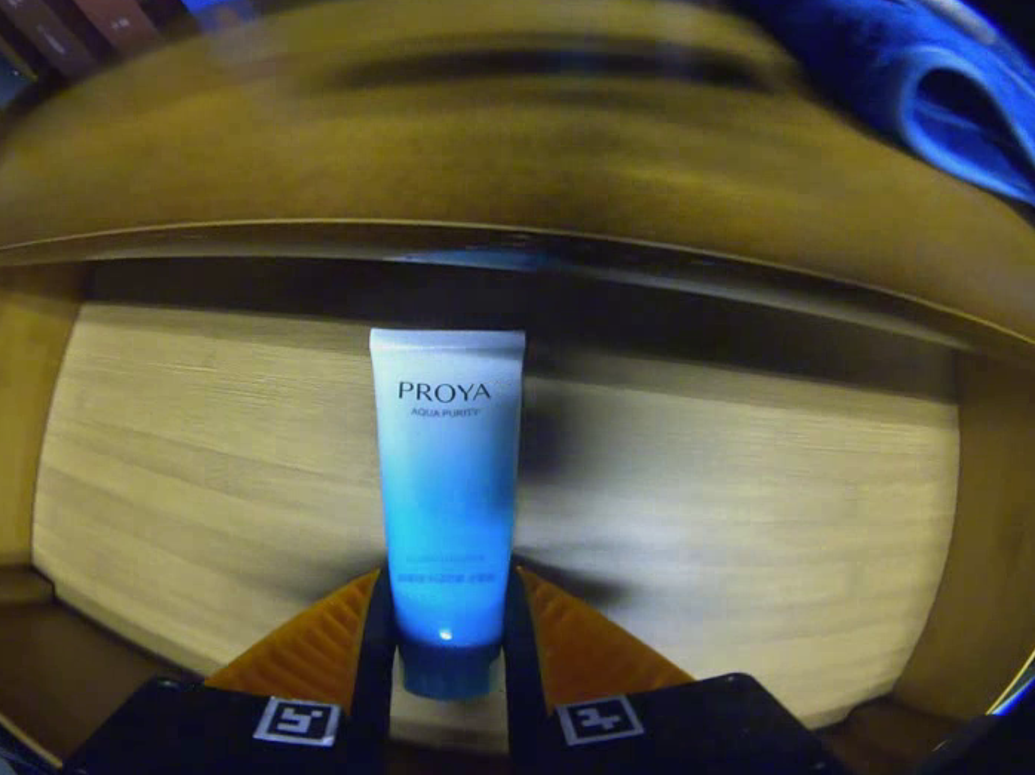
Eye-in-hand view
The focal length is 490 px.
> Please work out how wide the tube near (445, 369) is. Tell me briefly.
Probably around 3.2 cm.
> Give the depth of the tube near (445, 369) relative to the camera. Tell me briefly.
The depth is 10.6 cm.
